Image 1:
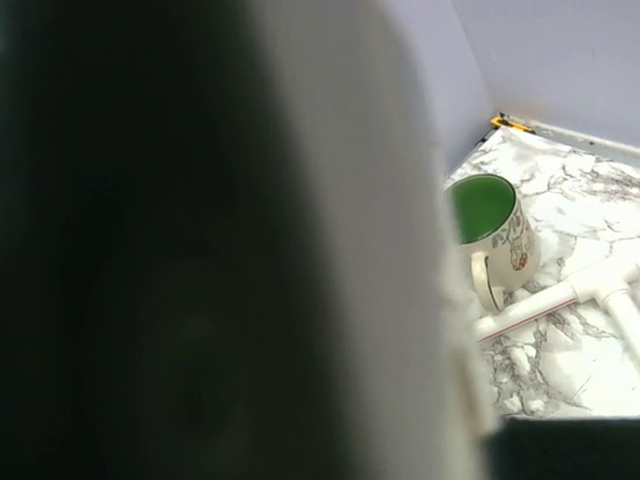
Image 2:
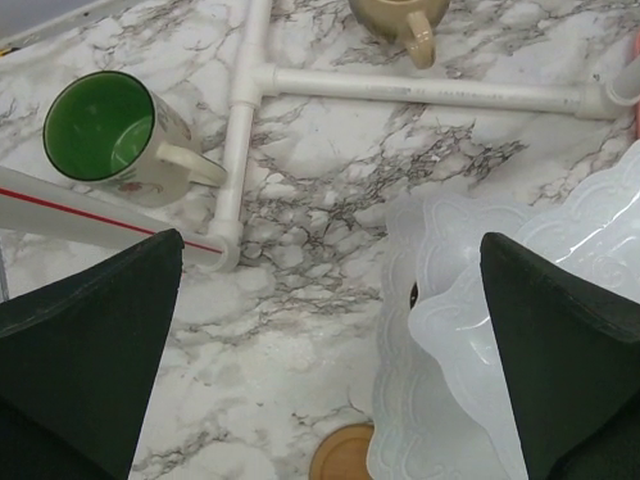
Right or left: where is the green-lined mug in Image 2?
left
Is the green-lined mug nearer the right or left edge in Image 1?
right
